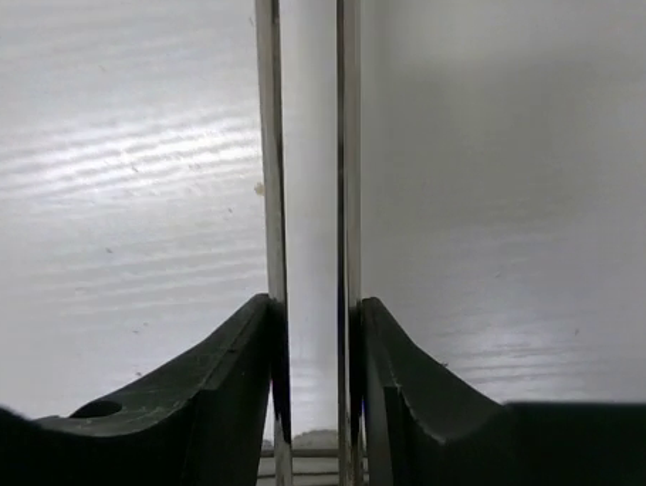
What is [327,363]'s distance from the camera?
0.19 metres

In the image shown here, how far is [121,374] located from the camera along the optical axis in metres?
0.20

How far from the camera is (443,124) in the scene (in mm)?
166

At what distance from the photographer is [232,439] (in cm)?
9.2

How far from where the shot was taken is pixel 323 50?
16.2cm

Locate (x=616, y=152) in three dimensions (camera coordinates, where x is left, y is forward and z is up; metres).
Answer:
(-0.089, 0.165, 0.027)

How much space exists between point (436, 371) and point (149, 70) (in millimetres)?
126

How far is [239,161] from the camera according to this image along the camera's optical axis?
173 mm

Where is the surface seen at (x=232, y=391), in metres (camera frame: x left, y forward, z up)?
(0.015, 0.092, -0.024)

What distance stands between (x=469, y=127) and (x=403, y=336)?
8.1cm

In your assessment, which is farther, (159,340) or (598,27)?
(159,340)

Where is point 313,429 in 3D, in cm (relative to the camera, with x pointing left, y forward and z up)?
(0.3, 19.5, -6.5)

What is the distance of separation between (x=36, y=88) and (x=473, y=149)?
0.14 meters

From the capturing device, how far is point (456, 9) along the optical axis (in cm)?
15.7

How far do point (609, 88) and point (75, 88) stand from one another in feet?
0.53

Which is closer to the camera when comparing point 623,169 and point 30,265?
point 623,169

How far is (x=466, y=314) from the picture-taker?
182 mm

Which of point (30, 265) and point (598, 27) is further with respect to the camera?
point (30, 265)

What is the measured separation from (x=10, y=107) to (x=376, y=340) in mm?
139

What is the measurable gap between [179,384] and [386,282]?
4.07 inches

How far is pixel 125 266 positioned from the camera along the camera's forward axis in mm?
186
